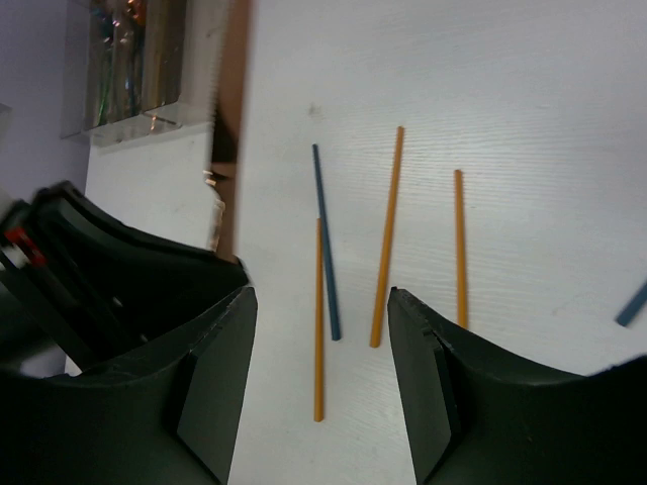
Which way should the gripper move sideways to bump into the table orange stick at column 378, row 312, left or right, from the camera's view?
A. right B. left
A.
If the camera image were accidentally flipped horizontally once, which side of the gripper would the table orange stick at column 378, row 312 be on, right or left?
A. left B. right
A.
